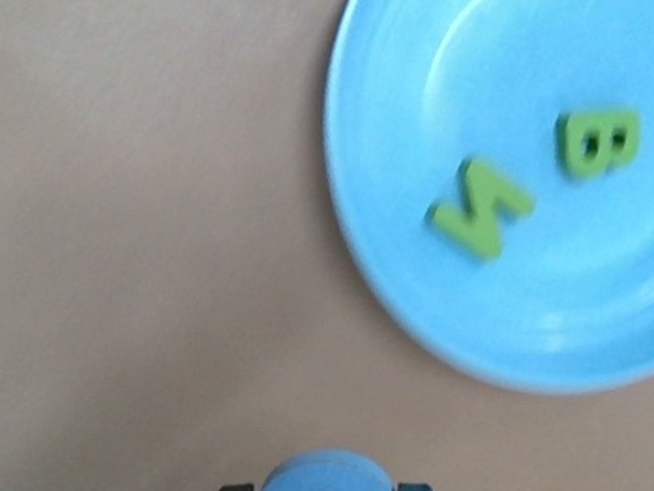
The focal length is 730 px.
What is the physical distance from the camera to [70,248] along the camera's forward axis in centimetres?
25.0

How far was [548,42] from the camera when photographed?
26.4 centimetres

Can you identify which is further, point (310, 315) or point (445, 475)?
point (445, 475)

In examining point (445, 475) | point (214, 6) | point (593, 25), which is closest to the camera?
point (214, 6)

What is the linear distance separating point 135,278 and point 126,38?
0.080 meters

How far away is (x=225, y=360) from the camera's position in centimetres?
26.7

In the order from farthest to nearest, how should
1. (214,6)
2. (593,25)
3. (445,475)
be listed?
(445,475)
(593,25)
(214,6)

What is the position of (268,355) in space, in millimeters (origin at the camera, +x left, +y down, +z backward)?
(21, 41, -269)

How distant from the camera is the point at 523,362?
0.270m

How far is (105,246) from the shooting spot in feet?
0.827

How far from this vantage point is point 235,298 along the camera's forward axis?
263 millimetres

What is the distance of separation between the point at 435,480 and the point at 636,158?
15.2 centimetres

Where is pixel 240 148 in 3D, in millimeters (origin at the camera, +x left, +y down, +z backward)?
(29, -33, -254)

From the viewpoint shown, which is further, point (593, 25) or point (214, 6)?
point (593, 25)

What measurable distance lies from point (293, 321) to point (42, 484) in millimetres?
106

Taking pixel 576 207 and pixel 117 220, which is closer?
pixel 117 220

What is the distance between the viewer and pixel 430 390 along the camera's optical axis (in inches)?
11.18

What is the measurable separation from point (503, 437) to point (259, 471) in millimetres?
100

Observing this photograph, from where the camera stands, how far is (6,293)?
0.249 m

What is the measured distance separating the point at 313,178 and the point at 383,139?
0.028 m

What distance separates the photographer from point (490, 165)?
26.7 centimetres

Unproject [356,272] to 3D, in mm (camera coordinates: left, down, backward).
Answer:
(-11, 10, -270)

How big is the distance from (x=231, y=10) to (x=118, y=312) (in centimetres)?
11.0
